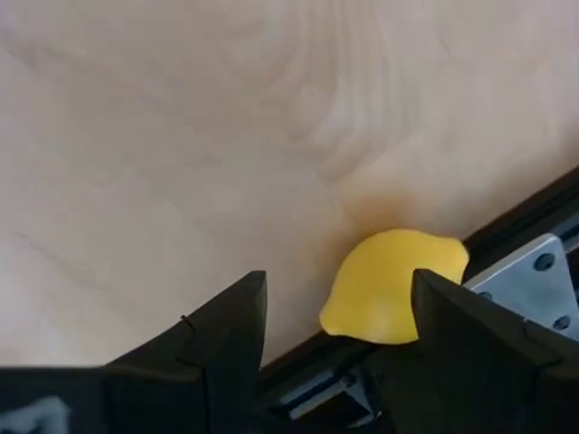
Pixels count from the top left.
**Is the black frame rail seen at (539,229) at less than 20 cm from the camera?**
yes

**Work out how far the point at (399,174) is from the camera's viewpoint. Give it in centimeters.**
15.6 cm

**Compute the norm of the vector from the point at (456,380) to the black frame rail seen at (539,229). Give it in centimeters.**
11.3 cm

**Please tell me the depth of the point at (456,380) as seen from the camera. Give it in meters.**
0.080 m

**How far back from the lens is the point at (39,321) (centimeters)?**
15.5 cm

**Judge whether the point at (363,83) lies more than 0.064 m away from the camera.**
yes

